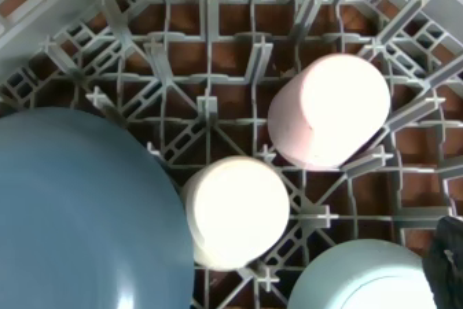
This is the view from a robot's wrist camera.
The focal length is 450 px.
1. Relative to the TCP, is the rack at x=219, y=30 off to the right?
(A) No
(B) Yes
(B)
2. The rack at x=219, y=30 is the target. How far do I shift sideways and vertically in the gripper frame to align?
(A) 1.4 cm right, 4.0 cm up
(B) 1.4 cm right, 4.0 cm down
(B)
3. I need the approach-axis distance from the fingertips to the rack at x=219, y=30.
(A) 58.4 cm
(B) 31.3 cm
(B)
